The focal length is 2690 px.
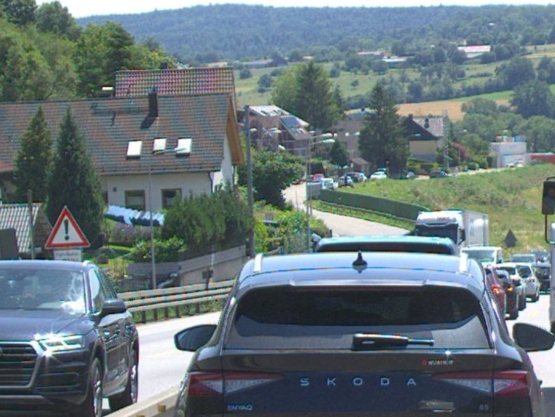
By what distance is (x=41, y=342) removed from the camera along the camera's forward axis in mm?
26324

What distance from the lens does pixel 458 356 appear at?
12084mm

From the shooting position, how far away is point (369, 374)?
12.1 metres

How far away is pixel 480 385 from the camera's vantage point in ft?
39.7

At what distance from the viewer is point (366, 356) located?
1209cm

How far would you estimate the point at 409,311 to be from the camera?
12.3 metres

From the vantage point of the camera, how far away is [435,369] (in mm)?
12027
